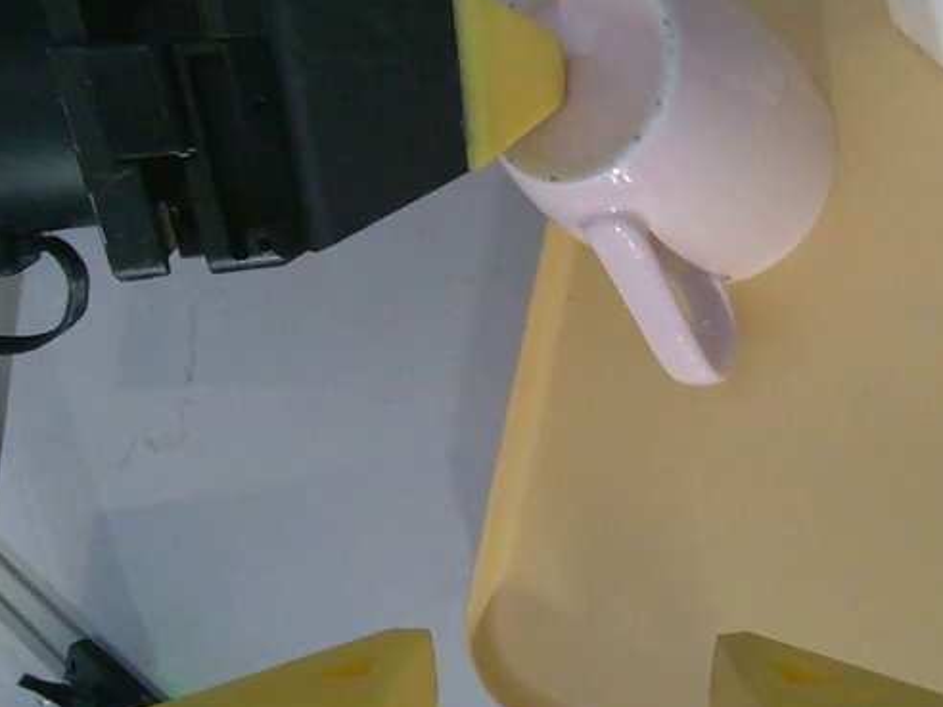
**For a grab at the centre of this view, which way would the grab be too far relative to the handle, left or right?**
left

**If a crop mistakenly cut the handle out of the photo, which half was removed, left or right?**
right

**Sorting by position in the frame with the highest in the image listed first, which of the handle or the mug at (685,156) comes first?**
the mug

